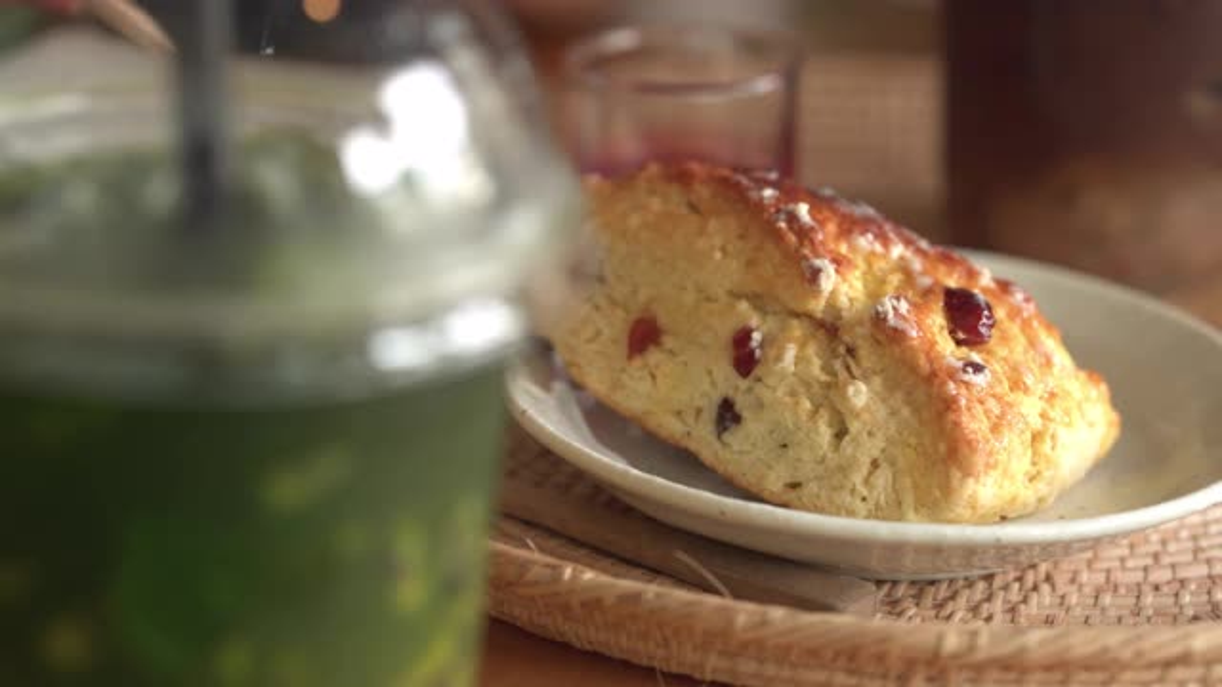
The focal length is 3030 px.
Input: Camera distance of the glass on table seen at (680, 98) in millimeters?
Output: 716 mm
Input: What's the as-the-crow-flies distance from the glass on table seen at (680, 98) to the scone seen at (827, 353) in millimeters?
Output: 205 mm
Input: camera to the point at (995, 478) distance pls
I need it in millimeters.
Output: 505 mm
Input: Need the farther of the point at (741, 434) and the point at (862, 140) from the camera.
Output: the point at (862, 140)
